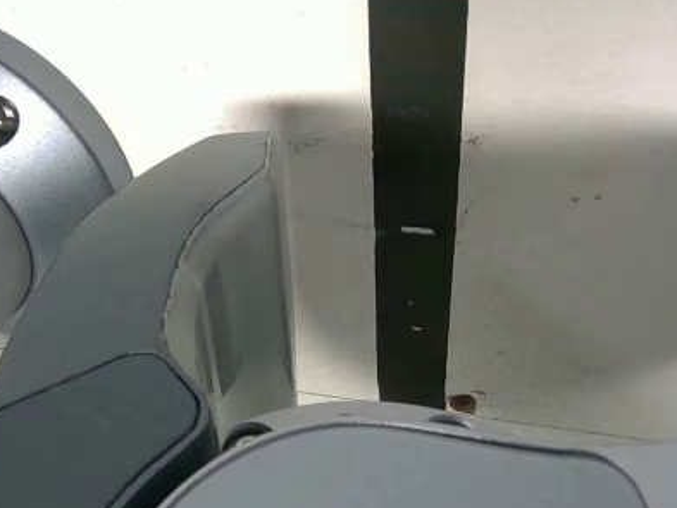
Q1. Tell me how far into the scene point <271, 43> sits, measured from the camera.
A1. It's 14.5 cm away.

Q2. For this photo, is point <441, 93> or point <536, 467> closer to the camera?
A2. That's point <536, 467>.

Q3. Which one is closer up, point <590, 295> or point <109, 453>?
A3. point <109, 453>

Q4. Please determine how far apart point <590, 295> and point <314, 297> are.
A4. About 7.1 cm apart.

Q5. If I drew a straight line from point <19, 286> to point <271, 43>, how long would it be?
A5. Around 8.9 cm.

